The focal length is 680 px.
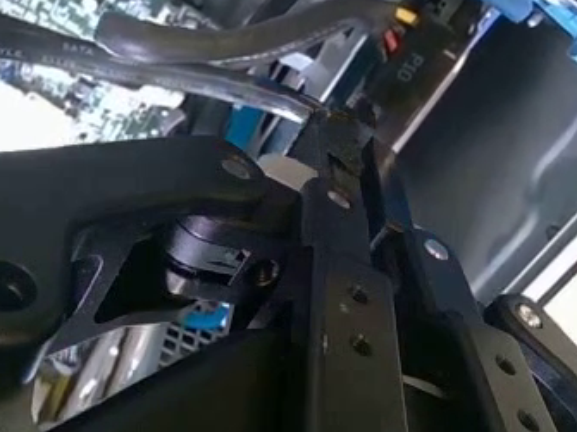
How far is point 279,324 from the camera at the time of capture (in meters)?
0.093

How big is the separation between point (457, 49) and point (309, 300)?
3.60 inches

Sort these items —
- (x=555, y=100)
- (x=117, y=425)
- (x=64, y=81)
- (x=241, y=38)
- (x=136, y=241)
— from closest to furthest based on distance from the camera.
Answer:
(x=117, y=425), (x=136, y=241), (x=241, y=38), (x=555, y=100), (x=64, y=81)

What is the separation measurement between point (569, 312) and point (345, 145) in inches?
11.92

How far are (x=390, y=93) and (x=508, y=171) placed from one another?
7.6 centimetres

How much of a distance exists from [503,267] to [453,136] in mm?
72

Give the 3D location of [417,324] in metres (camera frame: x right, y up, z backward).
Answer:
(0.020, -0.017, -0.105)

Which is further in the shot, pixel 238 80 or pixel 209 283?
pixel 238 80

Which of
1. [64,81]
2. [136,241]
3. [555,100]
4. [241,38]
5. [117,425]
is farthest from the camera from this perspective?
[64,81]

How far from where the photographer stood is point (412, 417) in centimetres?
8.6

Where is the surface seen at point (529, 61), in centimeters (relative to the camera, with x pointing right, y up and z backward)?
(8.3, 5.3, -22.7)

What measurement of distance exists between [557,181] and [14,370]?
0.160 metres

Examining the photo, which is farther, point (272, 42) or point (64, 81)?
point (64, 81)

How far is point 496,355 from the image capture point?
0.091 m

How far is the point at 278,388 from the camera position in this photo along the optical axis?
8.1cm

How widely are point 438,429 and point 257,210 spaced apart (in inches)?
1.71

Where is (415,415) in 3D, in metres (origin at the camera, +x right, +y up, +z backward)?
(0.016, -0.025, -0.086)

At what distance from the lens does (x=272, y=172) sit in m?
0.123

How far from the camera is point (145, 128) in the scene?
1.026 feet

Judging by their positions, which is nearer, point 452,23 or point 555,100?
point 452,23

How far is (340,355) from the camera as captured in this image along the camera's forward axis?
0.261 feet

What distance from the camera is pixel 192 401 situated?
7.4 cm

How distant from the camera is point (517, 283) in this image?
179mm
